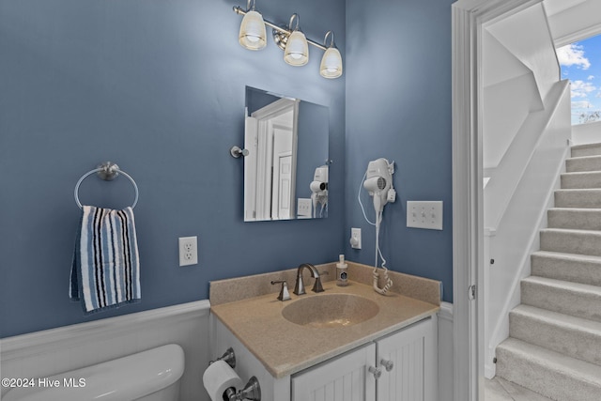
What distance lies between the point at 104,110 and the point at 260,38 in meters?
0.67

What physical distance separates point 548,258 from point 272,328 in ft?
8.49

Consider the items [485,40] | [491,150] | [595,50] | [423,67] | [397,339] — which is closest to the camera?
[397,339]

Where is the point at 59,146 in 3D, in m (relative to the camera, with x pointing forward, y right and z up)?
(0.95, -0.80, 0.18)

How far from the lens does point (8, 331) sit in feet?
2.89

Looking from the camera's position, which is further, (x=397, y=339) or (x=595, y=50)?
(x=595, y=50)

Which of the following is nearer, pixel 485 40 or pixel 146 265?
pixel 146 265

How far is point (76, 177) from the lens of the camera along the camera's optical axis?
974mm

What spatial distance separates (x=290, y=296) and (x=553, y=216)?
287 centimetres

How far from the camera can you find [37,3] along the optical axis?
0.93 metres

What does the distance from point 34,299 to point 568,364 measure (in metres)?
2.81

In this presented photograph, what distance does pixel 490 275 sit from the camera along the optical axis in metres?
2.05

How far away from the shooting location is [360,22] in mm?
1638

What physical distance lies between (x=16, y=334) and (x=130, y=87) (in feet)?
2.94

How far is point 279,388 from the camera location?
2.49 ft

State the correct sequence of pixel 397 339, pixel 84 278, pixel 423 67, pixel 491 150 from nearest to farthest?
pixel 84 278 → pixel 397 339 → pixel 423 67 → pixel 491 150

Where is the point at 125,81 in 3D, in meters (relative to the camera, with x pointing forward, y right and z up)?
(1.06, -0.65, 0.44)

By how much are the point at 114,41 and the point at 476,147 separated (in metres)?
1.47

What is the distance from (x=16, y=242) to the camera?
35.0 inches

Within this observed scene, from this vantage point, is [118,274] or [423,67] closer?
[118,274]

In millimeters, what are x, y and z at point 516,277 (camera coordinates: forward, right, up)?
(2303, 1749, -622)

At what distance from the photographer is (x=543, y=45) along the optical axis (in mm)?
2760

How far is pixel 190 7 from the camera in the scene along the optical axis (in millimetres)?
1199
